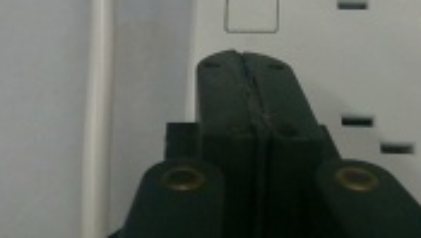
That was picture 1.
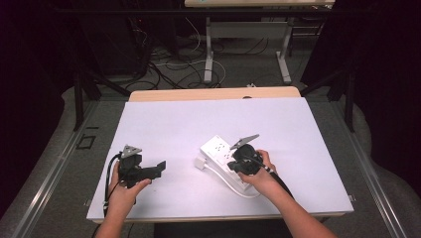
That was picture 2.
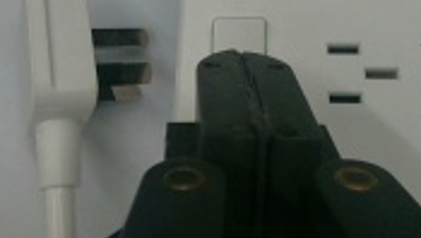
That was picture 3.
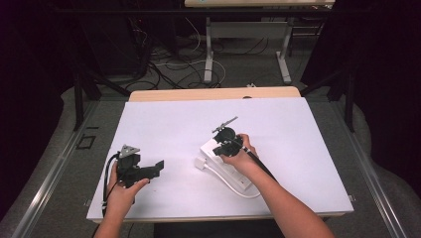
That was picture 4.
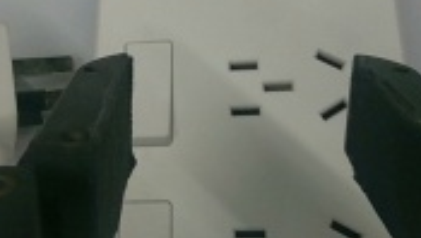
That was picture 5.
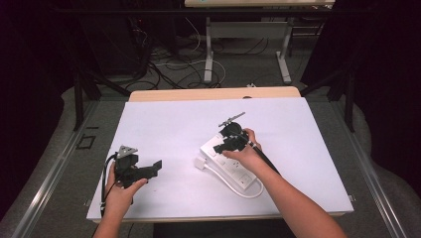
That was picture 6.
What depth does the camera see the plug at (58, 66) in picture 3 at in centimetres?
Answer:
Around 12.5 cm.
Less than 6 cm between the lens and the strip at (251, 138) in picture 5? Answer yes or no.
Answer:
No.
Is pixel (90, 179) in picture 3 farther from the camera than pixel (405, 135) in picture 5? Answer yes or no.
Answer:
Yes.
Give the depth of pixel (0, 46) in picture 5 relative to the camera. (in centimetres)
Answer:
Around 14.2 cm.
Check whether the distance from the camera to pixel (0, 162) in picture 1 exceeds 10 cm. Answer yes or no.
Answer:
Yes.
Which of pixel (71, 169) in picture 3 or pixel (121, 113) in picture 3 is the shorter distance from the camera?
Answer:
Pixel (71, 169) in picture 3.
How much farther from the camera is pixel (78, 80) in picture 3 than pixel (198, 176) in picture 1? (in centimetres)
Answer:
5.3 cm.
